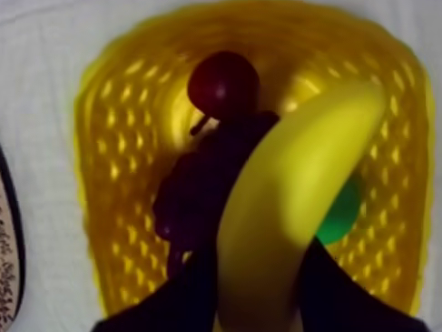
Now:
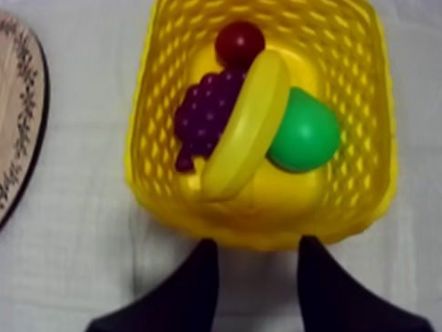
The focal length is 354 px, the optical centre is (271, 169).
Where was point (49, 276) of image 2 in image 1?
out of view
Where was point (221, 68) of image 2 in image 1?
[201, 112]
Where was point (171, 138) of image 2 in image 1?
[158, 236]
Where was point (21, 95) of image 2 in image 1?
out of view
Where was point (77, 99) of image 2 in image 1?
[41, 173]
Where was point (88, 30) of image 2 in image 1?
[25, 75]
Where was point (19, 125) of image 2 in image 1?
out of view
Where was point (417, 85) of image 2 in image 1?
out of view
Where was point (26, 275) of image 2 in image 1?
out of view
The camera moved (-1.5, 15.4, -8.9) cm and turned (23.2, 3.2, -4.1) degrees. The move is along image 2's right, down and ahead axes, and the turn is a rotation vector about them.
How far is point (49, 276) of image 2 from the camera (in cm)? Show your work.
In image 1: out of view, so can't triangulate
Depth ≈ 26.8 cm
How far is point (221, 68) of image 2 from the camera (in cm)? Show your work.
In image 1: (201, 112)
Lens distortion: small
With the camera's turn undone = (201, 112) rotated by (-23.2, -3.2, 4.1) degrees = (178, 252)
Disparity in y = 252 - 68 = 184 px
Pixels from centre = 252 - 169 = 83 px
Depth = (focal length * move down - pixels from centre * move ahead) / disparity = (354 * 15.4 - 83 * (-8.9)) / 184 = (5451.6 - (-738.7)) / 184 = 6190.3 / 184 = 33.6 cm
